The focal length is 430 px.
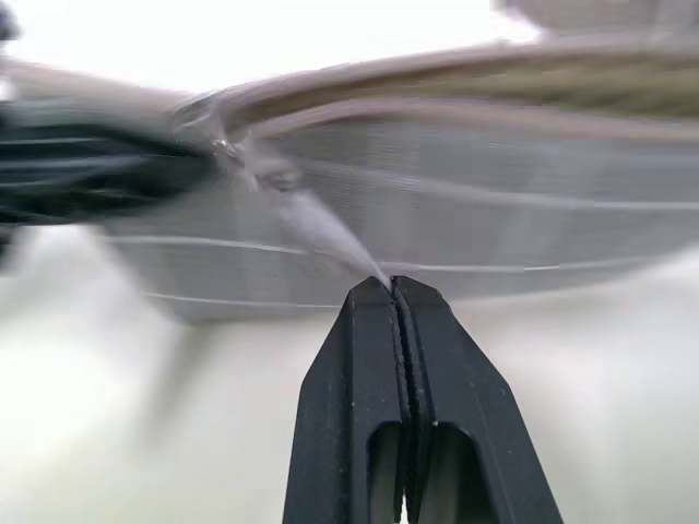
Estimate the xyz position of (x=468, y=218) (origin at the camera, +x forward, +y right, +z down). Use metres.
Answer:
(0.116, 0.033, -0.012)

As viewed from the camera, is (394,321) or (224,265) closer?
(394,321)

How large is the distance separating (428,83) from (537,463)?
2.67 inches

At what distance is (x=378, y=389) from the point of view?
0.06m

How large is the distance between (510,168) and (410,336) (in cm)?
5.6

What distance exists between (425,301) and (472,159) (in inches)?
1.58

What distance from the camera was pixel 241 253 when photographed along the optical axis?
135mm

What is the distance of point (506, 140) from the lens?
96 millimetres

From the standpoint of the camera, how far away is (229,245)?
0.431 ft

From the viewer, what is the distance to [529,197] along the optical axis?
0.11m

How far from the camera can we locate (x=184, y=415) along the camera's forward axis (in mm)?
154

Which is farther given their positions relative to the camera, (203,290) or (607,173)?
(203,290)

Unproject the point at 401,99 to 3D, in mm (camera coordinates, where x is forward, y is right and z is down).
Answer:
(85, 11, -32)

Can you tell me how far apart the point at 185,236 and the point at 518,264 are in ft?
0.34

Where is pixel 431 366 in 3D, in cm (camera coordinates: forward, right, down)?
(6.5, 1.3, 1.6)

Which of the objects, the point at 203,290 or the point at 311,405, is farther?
the point at 203,290

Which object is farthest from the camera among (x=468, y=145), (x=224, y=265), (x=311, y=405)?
(x=224, y=265)

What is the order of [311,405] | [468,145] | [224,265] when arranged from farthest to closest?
[224,265] > [468,145] > [311,405]

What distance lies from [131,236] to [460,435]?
0.11 meters

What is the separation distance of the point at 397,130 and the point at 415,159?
0.033ft

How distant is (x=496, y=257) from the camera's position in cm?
13.4

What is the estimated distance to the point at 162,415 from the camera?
0.508 feet

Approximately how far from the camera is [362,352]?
67mm
